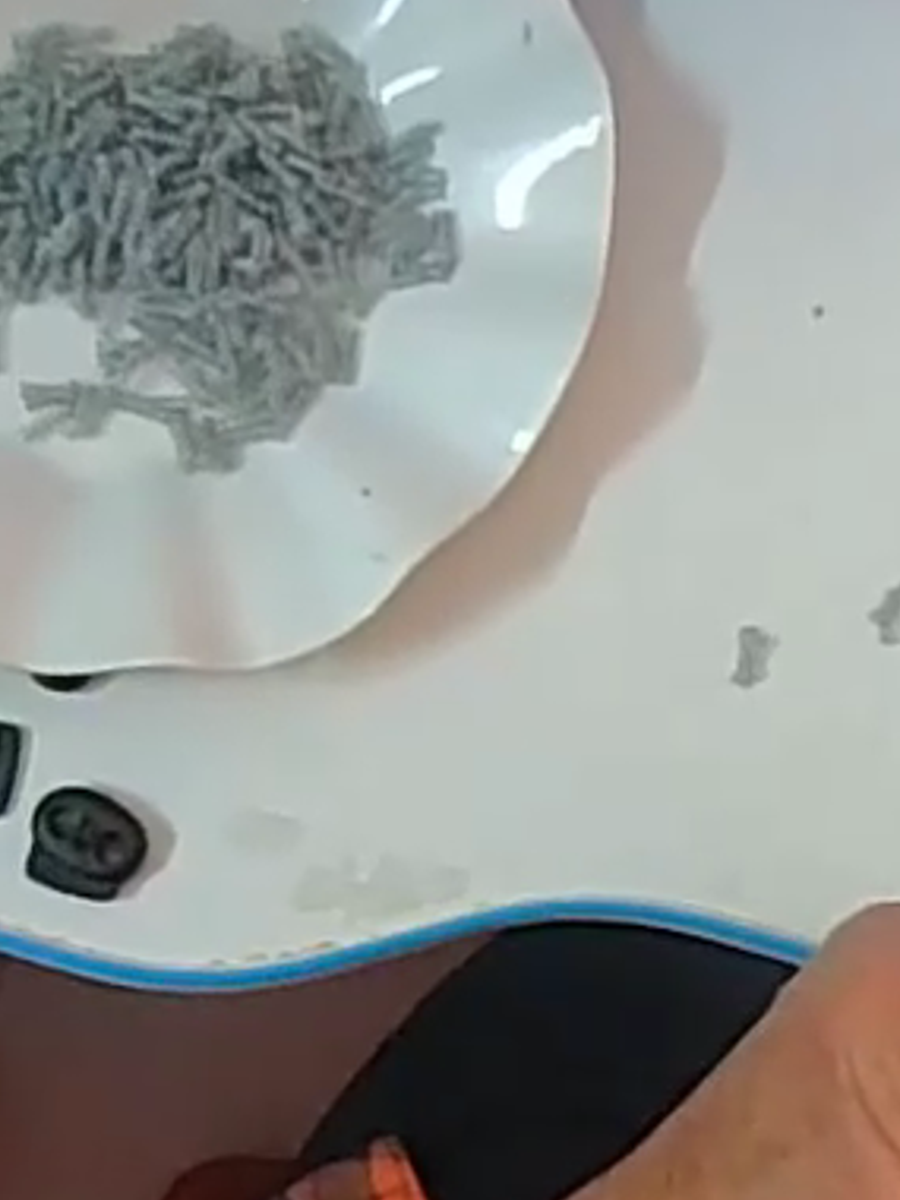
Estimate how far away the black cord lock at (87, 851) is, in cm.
35.5
